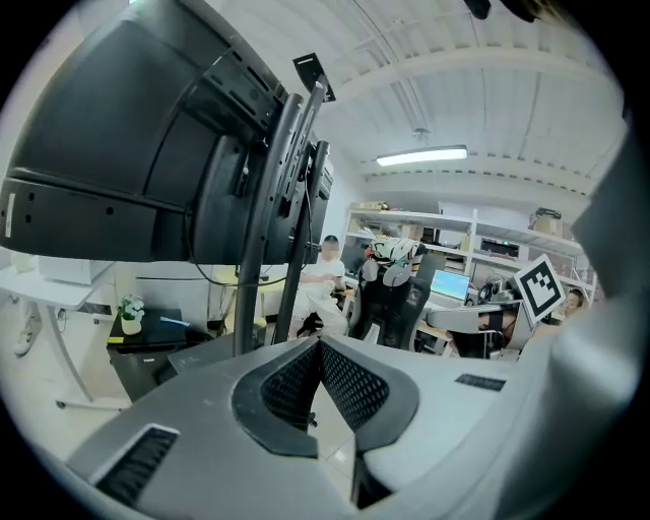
(1) How much distance separates the camera from point (x=334, y=174)? Measure in feet. Tell me briefly.
Solution: The distance from the camera to point (x=334, y=174) is 7.5 feet.
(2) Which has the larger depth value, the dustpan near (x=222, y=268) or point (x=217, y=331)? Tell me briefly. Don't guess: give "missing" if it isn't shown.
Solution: missing
(3) Range to point (x=397, y=222)? Measure in feet. Use a full sentence.
Solution: Relative to the camera, point (x=397, y=222) sits at a depth of 8.4 feet.
